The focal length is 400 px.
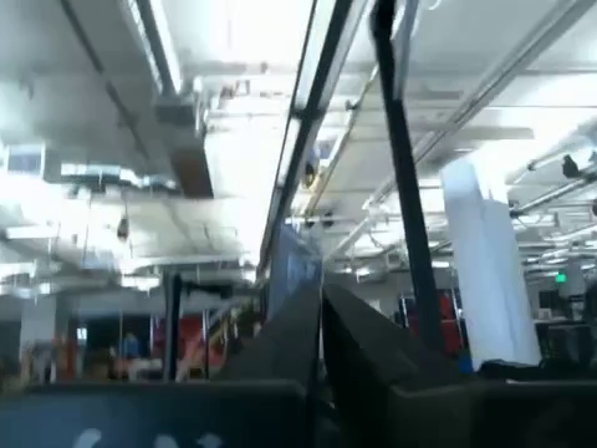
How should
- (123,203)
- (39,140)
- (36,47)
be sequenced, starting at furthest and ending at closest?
(123,203) > (39,140) > (36,47)

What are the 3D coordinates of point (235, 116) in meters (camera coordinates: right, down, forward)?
(-0.452, -0.770, 2.877)

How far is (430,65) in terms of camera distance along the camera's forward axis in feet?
8.740

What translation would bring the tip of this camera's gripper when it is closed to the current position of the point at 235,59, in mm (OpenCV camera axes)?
(-389, -1021, 2327)

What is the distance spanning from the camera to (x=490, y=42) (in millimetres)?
2523

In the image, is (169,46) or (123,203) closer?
(169,46)

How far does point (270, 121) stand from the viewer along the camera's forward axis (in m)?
2.957

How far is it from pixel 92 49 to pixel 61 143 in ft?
3.472

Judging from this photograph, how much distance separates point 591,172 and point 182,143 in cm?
357.4

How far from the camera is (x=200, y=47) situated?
2.358 m

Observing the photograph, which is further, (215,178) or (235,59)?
(215,178)

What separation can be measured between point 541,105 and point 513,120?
0.696 feet

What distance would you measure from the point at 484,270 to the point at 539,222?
1.705 metres

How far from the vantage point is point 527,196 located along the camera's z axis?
411.8 cm

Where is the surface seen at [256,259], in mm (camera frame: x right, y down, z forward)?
(-447, 377, 4273)

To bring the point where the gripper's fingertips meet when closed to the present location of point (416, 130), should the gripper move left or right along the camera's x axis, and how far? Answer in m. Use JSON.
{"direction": "right", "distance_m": 0.932}

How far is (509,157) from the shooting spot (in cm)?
365.4

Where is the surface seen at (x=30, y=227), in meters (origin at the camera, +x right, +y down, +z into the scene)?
(-2.672, 0.031, 3.884)

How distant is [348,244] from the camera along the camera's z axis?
13.713ft

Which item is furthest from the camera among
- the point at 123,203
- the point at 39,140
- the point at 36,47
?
the point at 123,203

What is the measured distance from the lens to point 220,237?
4121 mm

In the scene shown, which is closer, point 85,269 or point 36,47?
point 36,47

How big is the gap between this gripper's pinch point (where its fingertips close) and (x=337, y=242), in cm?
410.4

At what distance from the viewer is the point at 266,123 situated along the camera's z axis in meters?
2.982

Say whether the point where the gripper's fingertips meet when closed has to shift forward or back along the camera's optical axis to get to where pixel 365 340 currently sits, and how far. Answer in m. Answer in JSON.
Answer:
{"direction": "back", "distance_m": 0.038}

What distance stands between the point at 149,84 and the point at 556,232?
403.9cm

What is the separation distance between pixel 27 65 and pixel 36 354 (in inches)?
106.56
